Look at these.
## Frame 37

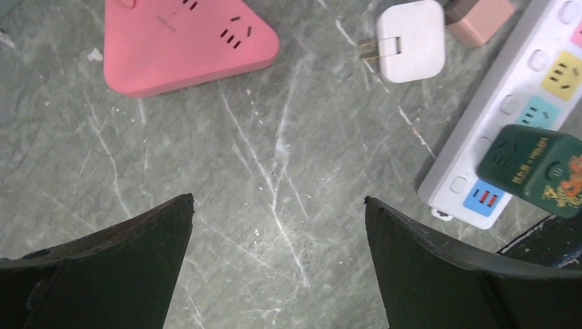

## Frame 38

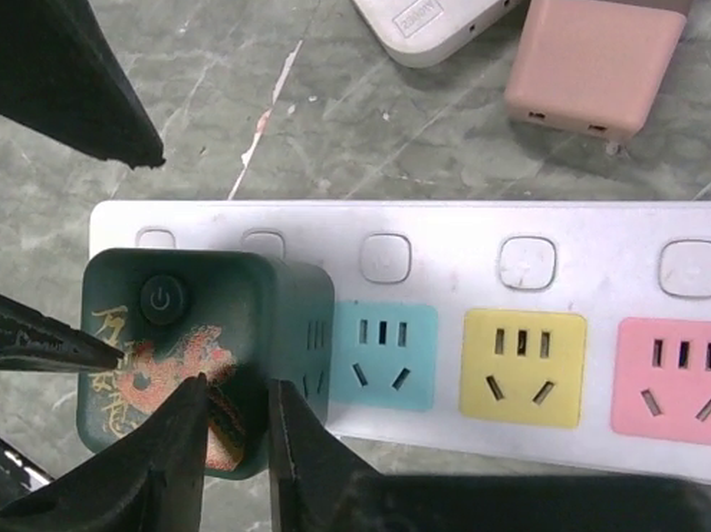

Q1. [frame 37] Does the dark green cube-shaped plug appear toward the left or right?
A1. right

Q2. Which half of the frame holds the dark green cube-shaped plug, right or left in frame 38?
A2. left

